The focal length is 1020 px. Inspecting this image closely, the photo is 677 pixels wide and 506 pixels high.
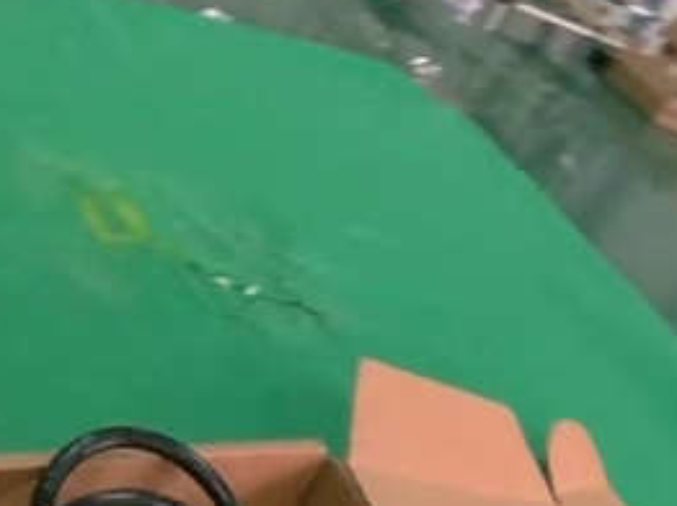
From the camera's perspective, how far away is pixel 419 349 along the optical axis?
0.549m

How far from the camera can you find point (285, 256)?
0.561m

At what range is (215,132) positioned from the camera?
645 millimetres

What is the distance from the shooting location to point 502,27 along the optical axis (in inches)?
190.14

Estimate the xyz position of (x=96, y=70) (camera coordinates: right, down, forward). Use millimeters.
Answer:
(-148, -112, 638)

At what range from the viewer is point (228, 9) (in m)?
3.415

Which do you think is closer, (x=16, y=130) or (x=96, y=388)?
(x=96, y=388)

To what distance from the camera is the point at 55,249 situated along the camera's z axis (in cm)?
47.0

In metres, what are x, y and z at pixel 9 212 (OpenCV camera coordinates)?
(-0.152, -0.018, 0.476)

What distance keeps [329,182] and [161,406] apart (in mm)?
283

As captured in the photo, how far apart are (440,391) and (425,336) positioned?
0.408ft

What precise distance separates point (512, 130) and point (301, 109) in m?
3.051

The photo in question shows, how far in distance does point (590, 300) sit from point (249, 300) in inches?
11.89

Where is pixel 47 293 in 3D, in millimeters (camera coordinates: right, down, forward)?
(-125, 18, 441)

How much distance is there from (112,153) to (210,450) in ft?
0.914

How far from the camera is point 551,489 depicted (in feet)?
1.624

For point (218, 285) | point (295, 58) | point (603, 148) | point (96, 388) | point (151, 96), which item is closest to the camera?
point (96, 388)

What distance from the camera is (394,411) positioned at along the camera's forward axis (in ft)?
1.309

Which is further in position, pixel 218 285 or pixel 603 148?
pixel 603 148

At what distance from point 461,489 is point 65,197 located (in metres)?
0.242

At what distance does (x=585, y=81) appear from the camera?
15.502ft

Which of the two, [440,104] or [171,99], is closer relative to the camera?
[171,99]

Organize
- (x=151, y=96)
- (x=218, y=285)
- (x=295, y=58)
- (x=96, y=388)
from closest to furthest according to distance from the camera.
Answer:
1. (x=96, y=388)
2. (x=218, y=285)
3. (x=151, y=96)
4. (x=295, y=58)
